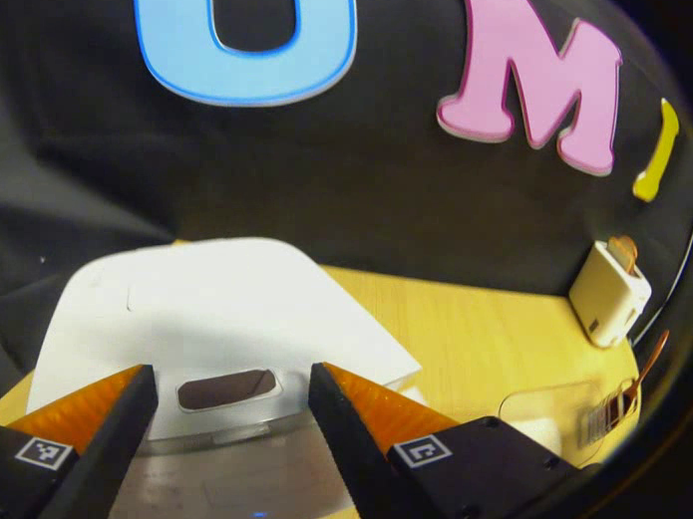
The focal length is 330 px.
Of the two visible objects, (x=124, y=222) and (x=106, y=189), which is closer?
(x=106, y=189)

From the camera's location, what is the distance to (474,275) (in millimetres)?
615

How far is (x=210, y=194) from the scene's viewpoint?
0.475 m

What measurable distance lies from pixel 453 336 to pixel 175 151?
22.60 inches

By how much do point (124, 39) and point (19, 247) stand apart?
0.541 m

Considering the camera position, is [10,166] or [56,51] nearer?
[56,51]

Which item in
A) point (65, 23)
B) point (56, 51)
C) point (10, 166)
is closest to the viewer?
point (65, 23)

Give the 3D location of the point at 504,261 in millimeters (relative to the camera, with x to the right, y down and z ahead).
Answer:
(318, 10, 580)

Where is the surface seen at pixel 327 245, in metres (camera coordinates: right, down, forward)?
(-0.033, -0.028, 0.562)

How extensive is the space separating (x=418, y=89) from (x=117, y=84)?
1.378 feet

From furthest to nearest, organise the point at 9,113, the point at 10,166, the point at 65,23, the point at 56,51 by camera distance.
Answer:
1. the point at 10,166
2. the point at 9,113
3. the point at 56,51
4. the point at 65,23

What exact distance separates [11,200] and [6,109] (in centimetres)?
22.3

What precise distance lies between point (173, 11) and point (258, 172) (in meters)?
0.297

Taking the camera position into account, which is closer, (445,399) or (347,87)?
(347,87)

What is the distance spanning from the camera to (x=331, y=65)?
0.320m

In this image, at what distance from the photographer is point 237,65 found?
30.8 cm

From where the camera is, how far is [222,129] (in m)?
0.383

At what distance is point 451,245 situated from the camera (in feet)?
1.819

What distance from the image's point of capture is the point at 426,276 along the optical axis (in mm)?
622

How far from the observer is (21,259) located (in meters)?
0.412

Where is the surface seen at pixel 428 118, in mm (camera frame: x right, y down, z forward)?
(123, -201, 378)

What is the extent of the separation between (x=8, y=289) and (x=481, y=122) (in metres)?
0.959

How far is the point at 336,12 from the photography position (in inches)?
10.65
